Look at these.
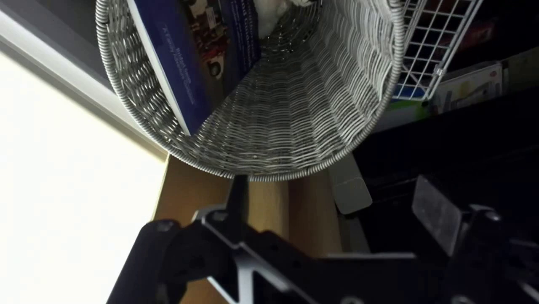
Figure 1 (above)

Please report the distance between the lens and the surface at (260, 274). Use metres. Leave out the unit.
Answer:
0.091
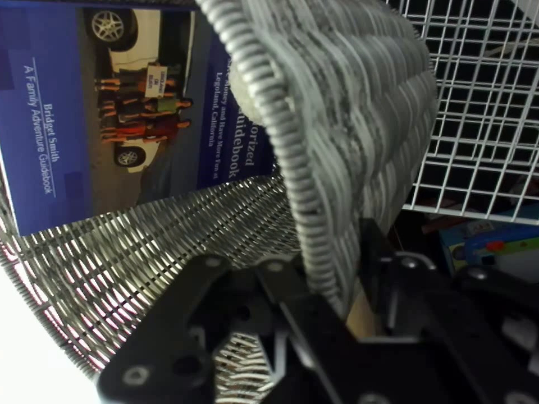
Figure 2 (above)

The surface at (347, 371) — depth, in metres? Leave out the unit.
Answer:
0.076
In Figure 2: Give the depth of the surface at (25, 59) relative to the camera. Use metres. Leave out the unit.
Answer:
0.211
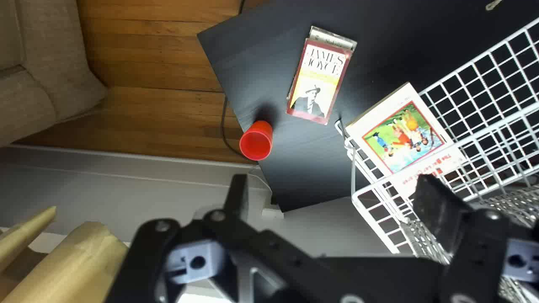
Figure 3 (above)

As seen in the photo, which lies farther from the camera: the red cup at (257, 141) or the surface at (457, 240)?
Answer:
red cup at (257, 141)
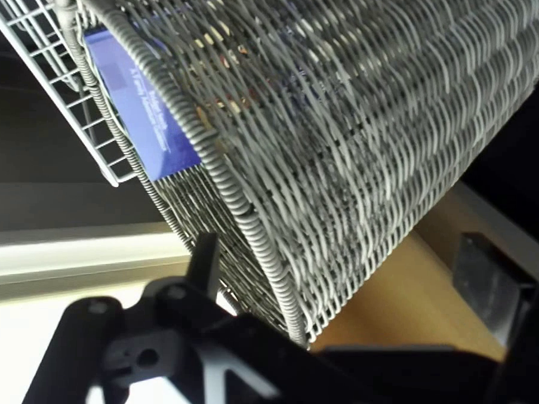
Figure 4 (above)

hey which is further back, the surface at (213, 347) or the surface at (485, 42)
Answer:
surface at (485, 42)
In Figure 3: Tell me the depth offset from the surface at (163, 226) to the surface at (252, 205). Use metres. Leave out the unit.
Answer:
1.054
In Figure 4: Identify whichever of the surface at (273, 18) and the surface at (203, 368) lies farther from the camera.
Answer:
surface at (273, 18)
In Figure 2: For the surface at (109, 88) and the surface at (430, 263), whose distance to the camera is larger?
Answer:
surface at (109, 88)
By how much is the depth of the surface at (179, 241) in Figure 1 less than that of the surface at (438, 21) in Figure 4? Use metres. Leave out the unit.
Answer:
0.147
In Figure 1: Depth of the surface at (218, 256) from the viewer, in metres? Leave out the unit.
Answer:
0.116
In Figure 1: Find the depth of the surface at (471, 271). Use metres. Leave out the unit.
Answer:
0.080
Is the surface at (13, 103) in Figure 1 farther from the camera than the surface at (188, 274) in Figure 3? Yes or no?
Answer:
yes
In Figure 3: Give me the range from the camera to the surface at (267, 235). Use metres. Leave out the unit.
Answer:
0.097
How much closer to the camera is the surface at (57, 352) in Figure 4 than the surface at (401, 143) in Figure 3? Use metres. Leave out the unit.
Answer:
0.500
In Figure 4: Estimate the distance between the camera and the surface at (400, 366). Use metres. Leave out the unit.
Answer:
0.092
